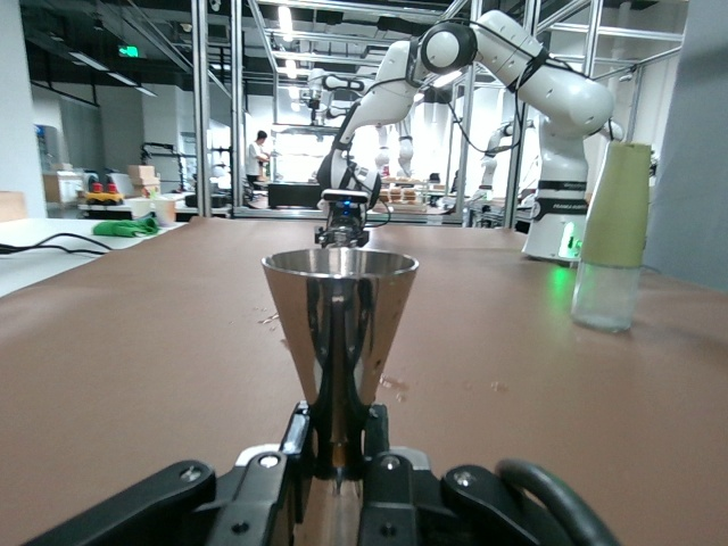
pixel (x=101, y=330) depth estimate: 0.485 m
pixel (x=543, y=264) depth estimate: 1.011 m
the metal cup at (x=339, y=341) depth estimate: 0.126 m
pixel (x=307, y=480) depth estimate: 0.137 m
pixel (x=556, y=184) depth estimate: 1.016 m
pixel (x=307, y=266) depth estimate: 0.152 m
